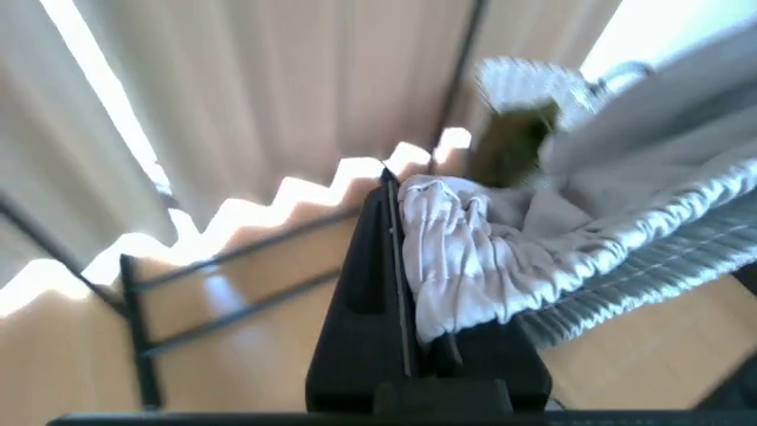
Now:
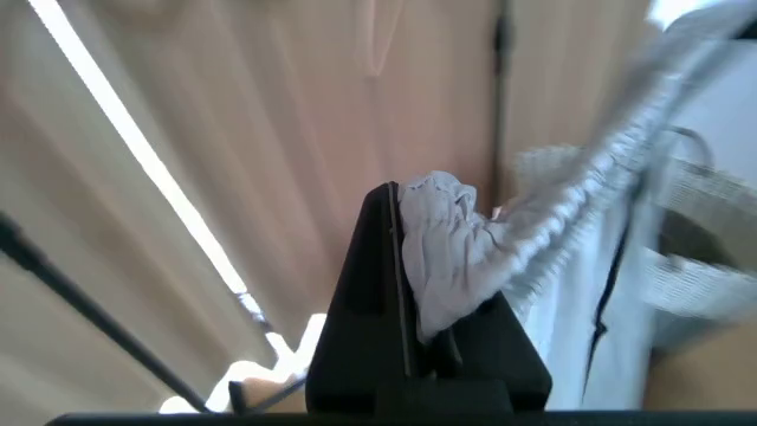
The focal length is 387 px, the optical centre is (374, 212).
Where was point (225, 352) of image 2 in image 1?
[118, 221]
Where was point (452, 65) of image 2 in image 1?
out of view
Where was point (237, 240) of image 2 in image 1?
[140, 83]
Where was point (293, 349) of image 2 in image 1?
[200, 230]
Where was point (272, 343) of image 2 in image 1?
[175, 221]
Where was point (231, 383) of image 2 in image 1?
[123, 258]
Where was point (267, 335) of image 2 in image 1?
[171, 211]
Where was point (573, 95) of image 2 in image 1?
[553, 19]
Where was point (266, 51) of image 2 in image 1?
out of view
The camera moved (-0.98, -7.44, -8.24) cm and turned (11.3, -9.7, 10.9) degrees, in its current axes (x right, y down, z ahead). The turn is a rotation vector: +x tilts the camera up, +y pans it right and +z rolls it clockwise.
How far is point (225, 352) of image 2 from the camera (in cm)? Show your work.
Match in image 1: (118, 221)
Lens distortion: small
Without the rotation = (118, 221) rotated by (-11.3, 9.7, -10.9) degrees = (209, 334)
Shift in y = 334 − 352 = -18 px
Pixels from centre = 334 − 212 = 122 px
Depth = (focal length × move down − pixels from centre × move ahead) ÷ shift = (387 × (-7.44) − 122 × (-8.24)) ÷ (-18) = (-2879.28 − (-1005.28)) ÷ (-18) = -1874 ÷ (-18) = 104.1 cm
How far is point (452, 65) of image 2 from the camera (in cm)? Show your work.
Match in image 1: out of view, so can't triangulate
Depth by eye ≈ 84.3 cm
